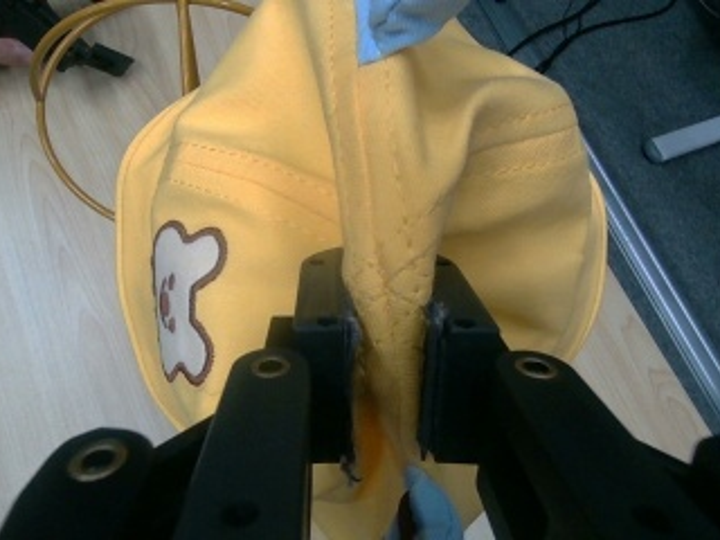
(1) What's the camera's distance to the surface at (383, 478)?
A. 23.6 cm
B. 14.8 cm
C. 9.3 cm
Solution: C
(2) Give me the depth of the surface at (624, 129).
A. 141.1 cm
B. 243.1 cm
Solution: A
(3) What distance is the surface at (286, 372) from the camera at?
A. 4.1 cm
B. 1.4 cm
C. 2.4 cm
D. 7.0 cm
Solution: D
(4) I want to know how far the surface at (502, 410) is from the camera.
A. 15.3 cm
B. 3.3 cm
C. 7.1 cm
Solution: C
(5) what depth is the surface at (626, 118) at
A. 35.7 cm
B. 71.4 cm
C. 142.6 cm
Solution: C
(6) Looking at this photo, is the surface at (599, 131) farther from the camera than the surface at (93, 250)?
A. No
B. Yes
Solution: B
